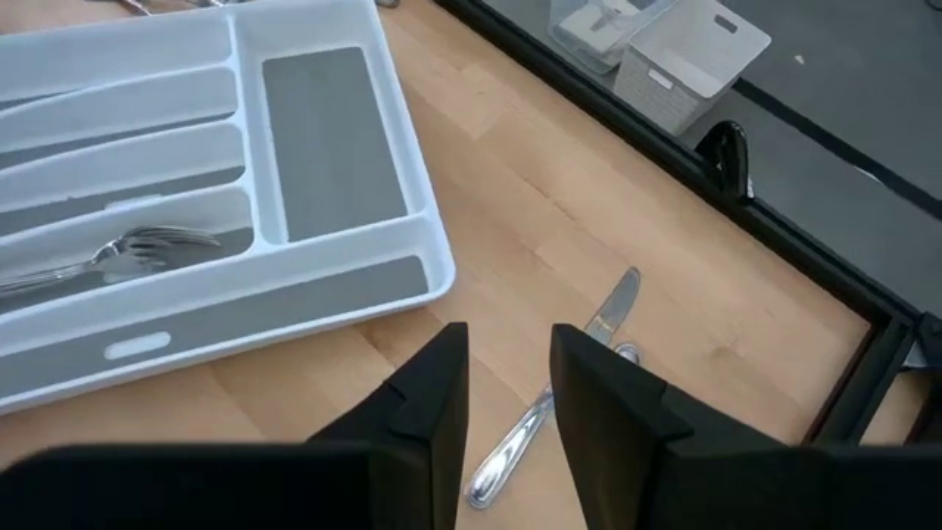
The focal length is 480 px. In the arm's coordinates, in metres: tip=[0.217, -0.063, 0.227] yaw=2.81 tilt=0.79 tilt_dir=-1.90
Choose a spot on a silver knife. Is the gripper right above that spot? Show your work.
Silver knife: at (489, 479)
Going straight down, the gripper lands at: (483, 440)
Error right in the picture: about 0.004 m
Error up in the picture: about -0.025 m
Picture right, in the arm's axes = (cos(yaw), sin(yaw)) = (cos(2.81), sin(2.81)) = (-0.946, 0.326)
Picture up, in the arm's axes = (-sin(yaw), cos(yaw)) = (-0.326, -0.946)
Move = error right * picture right + error up * picture up = 0.004 * (-0.946, 0.326) + (-0.025) * (-0.326, -0.946) = (0.004, 0.025) m
Goal = tip + move = (0.217, -0.063) + (0.004, 0.025) = (0.221, -0.038) m
Distance to move = sqrt(0.004^2 + 0.025^2) = 0.025 m
Lined up (within 0.02 m)? 0.025 >= 0.02, so no
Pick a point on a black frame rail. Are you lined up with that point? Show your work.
Black frame rail: at (901, 326)
Going straight down, the gripper lands at: (483, 440)
Error right in the picture: about 0.321 m
Error up in the picture: about 0.083 m
Picture right, in the arm's axes = (cos(yaw), sin(yaw)) = (cos(2.81), sin(2.81)) = (-0.946, 0.326)
Picture up, in the arm's axes = (-sin(yaw), cos(yaw)) = (-0.326, -0.946)
Move = error right * picture right + error up * picture up = 0.321 * (-0.946, 0.326) + 0.083 * (-0.326, -0.946) = (-0.331, 0.026) m
Goal = tip + move = (0.217, -0.063) + (-0.331, 0.026) = (-0.114, -0.037) m
Distance to move = sqrt((-0.331)^2 + 0.026^2) = 0.332 m
Lined up (within 0.02 m)? 0.332 >= 0.02, so no
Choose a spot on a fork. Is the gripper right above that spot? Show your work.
Fork: at (144, 243)
Going straight down, the gripper lands at: (483, 440)
Error right in the picture: about -0.245 m
Error up in the picture: about 0.129 m
Picture right, in the arm's axes = (cos(yaw), sin(yaw)) = (cos(2.81), sin(2.81)) = (-0.946, 0.326)
Picture up, in the arm's axes = (-sin(yaw), cos(yaw)) = (-0.326, -0.946)
Move = error right * picture right + error up * picture up = -0.245 * (-0.946, 0.326) + 0.129 * (-0.326, -0.946) = (0.190, -0.202) m
Goal = tip + move = (0.217, -0.063) + (0.190, -0.202) = (0.407, -0.265) m
Distance to move = sqrt(0.190^2 + (-0.202)^2) = 0.277 m
Lined up (within 0.02 m)? 0.277 >= 0.02, so no
